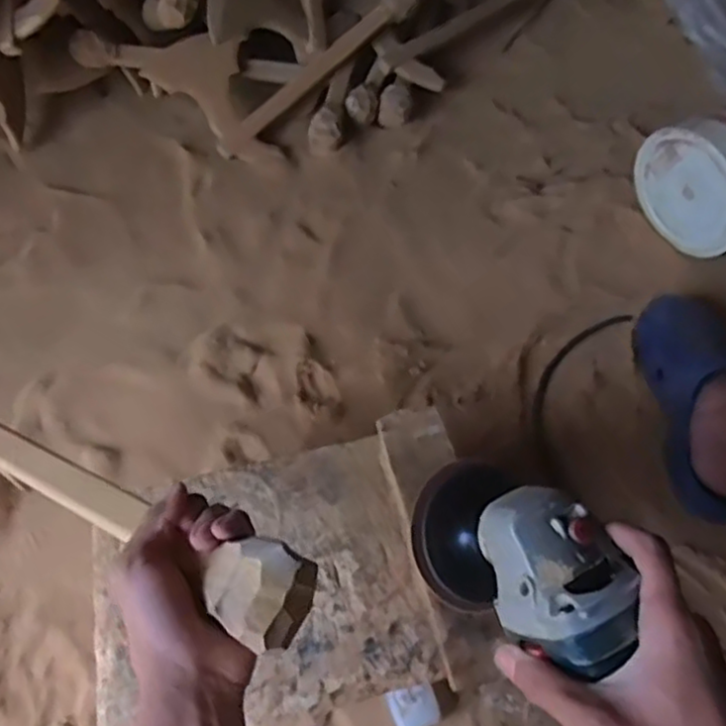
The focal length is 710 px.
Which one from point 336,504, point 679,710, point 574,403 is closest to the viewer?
point 679,710

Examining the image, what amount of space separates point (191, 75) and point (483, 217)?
455 mm

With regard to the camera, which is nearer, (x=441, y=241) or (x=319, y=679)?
(x=319, y=679)

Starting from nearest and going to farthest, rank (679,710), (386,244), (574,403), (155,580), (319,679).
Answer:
(679,710), (155,580), (319,679), (574,403), (386,244)

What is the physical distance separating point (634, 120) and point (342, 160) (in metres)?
0.443

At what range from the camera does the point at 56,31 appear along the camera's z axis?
3.119ft

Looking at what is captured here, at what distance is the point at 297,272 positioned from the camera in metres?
0.941

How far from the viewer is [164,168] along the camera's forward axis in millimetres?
1000

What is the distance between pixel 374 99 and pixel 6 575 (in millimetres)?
782

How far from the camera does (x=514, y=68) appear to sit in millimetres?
1095

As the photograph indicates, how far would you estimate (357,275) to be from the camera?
0.938 metres

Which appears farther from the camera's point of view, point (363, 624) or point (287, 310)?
point (287, 310)

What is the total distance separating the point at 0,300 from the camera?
89.6cm

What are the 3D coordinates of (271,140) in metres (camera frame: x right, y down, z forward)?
(-0.134, -0.329, 1.035)

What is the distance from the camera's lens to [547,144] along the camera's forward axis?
41.30 inches

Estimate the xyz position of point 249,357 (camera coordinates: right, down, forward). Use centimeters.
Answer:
(-14.0, -0.7, 86.8)

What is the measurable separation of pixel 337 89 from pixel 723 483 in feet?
2.389

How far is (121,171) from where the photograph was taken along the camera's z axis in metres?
0.994

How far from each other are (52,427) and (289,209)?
1.383 ft

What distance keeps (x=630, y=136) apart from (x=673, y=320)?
1.174 ft

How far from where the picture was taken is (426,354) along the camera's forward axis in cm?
88.7

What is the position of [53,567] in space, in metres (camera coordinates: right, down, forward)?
(-0.327, 0.216, 0.747)
